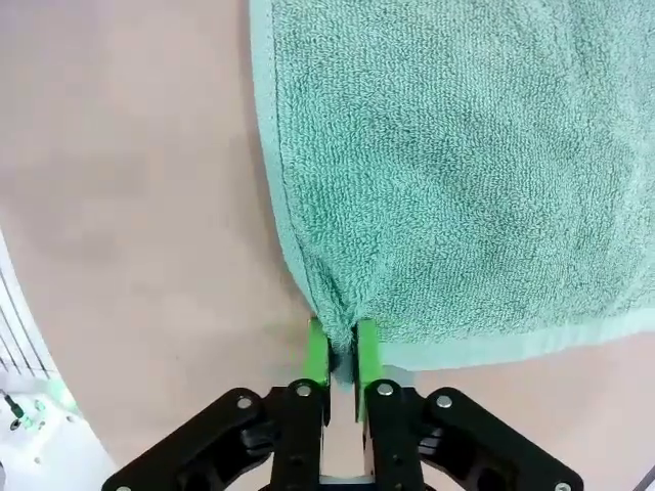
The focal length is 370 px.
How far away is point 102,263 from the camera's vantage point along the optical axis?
5.55 inches

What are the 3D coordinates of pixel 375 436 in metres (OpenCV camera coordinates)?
(0.011, 0.046, 0.086)

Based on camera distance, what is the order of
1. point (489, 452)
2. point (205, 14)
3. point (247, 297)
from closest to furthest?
point (489, 452), point (205, 14), point (247, 297)

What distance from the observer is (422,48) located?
0.358 ft

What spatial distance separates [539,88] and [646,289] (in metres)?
0.135

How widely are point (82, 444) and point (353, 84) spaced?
484 mm

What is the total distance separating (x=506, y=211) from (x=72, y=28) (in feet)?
0.613

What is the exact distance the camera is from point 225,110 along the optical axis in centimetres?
11.9

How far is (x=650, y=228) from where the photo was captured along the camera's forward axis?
0.138 meters

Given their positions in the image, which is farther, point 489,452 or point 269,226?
point 269,226

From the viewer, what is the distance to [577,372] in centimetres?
18.1

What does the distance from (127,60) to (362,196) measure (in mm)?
101

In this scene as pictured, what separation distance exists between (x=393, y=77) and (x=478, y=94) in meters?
0.032

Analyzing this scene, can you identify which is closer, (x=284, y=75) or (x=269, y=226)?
(x=284, y=75)

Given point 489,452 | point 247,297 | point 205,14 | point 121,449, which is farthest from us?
point 121,449

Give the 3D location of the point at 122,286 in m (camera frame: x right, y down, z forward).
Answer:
(-0.092, 0.014, 0.146)

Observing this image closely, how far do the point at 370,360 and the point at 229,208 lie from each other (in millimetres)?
75

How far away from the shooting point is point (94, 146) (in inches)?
4.73

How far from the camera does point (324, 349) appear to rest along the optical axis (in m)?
0.128

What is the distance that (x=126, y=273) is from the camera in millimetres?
143

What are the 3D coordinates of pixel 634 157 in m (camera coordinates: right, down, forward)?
(0.140, -0.045, 0.125)

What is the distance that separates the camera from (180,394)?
0.568 ft
